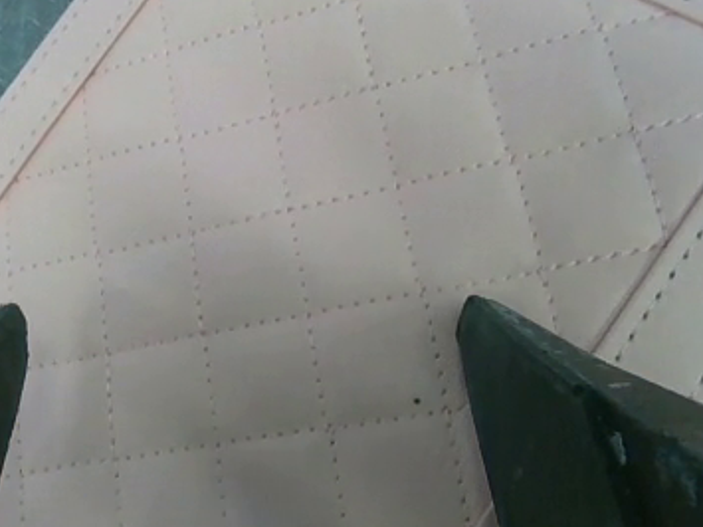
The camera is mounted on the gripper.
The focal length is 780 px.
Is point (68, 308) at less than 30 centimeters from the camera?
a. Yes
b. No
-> a
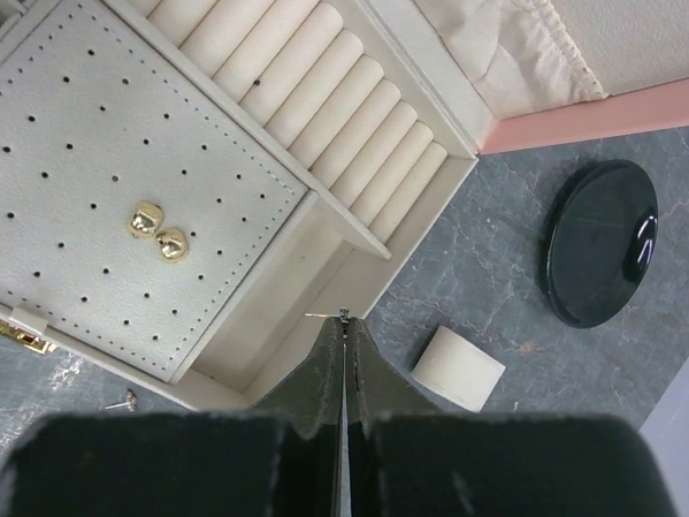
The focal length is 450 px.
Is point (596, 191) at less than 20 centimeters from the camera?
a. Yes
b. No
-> b
